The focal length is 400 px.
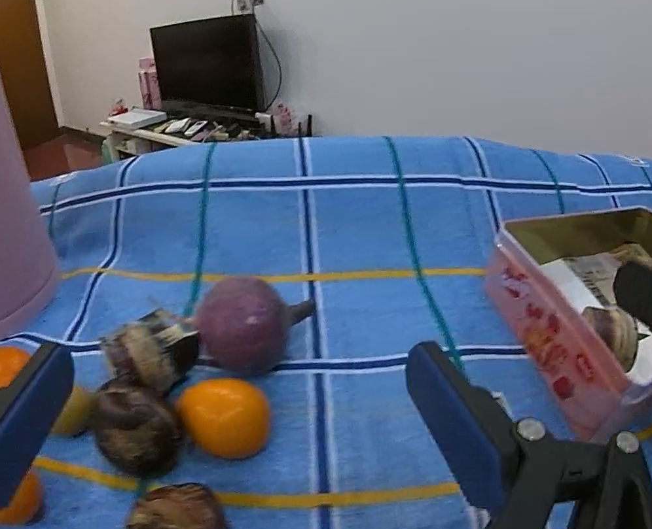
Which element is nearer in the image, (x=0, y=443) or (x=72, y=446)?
(x=0, y=443)

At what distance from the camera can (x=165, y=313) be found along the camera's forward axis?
18.9cm

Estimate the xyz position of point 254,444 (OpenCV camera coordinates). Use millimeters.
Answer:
(-27, 77, 156)

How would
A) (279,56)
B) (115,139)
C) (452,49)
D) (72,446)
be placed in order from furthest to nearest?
(115,139) → (279,56) → (452,49) → (72,446)

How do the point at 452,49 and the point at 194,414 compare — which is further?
the point at 452,49

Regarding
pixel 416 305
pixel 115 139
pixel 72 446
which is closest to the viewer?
pixel 72 446

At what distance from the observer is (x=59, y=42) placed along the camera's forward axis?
2.769 metres

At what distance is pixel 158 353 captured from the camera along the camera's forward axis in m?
0.173

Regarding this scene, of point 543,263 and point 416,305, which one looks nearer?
point 416,305

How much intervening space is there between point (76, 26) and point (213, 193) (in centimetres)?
352.4

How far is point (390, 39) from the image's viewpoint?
4.173ft

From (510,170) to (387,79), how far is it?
119.4cm

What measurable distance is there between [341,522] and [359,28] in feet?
5.034

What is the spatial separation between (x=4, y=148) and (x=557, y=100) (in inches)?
53.16

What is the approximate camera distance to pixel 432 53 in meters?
1.213

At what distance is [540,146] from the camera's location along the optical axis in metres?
1.147

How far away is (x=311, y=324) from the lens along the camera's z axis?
0.240 m

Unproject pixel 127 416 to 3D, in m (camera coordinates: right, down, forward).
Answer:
(-0.078, 0.065, 0.141)

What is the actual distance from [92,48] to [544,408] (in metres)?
3.481

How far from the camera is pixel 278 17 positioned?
1.471 metres

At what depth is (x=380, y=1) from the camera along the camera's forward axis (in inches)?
47.62

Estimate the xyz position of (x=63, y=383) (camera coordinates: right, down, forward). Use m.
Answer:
(-0.069, 0.035, 0.089)

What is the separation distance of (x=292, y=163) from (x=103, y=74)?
10.208 ft
